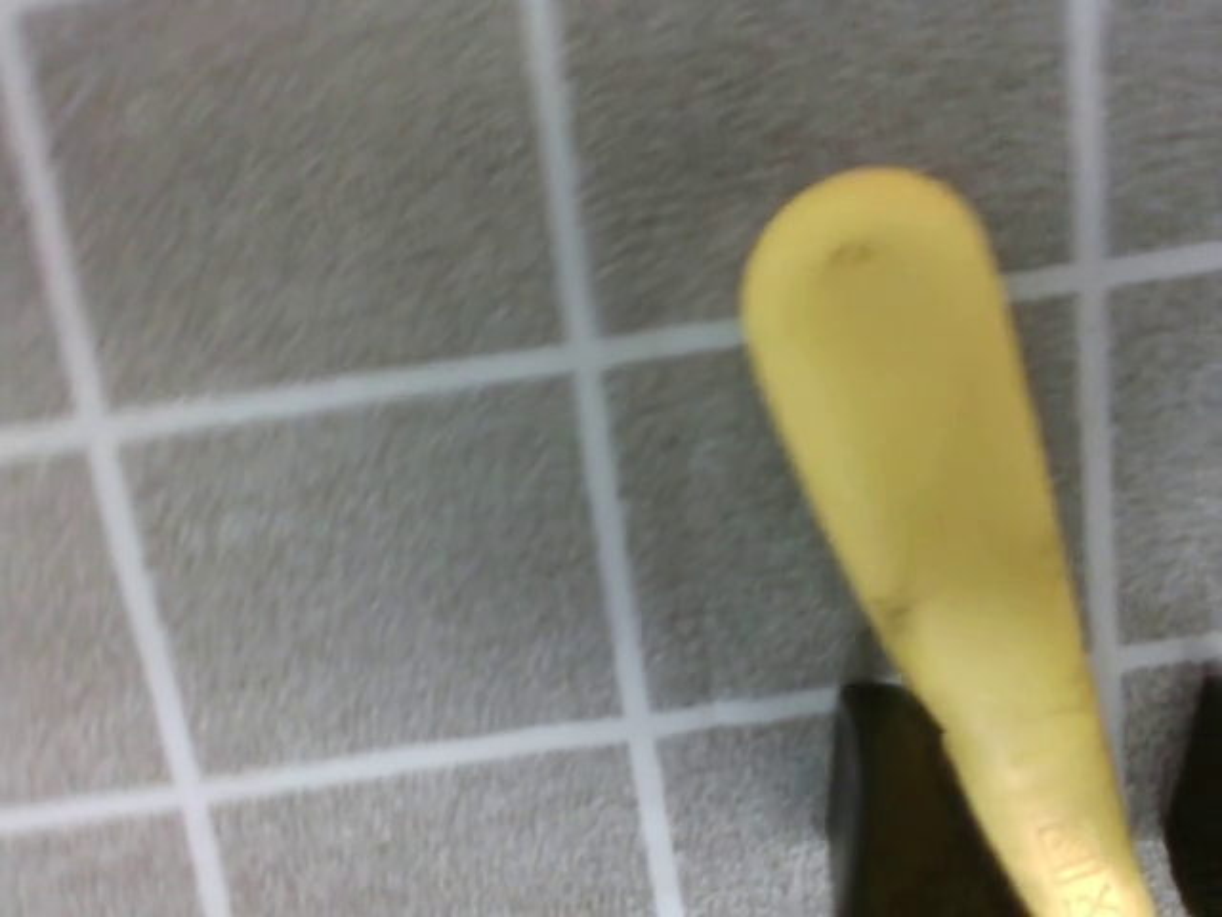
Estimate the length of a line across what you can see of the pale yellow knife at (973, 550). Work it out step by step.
True span ≈ 2.1 cm
Endpoints: (850, 583), (1060, 528)
Span in the image = √((1060 - 850)² + (583 - 528)²) = 217 px
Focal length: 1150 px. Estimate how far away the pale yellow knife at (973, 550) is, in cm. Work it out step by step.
Depth = focal length × true span / span in the image = 1150 × 2.1 / 217 = 11.1 cm
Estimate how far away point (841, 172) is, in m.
0.118
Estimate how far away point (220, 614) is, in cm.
12.9
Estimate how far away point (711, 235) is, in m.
0.119
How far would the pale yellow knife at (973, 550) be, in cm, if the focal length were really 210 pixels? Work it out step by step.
Depth = focal length × true span / span in the image = 210 × 2.1 / 217 = 2.0 cm
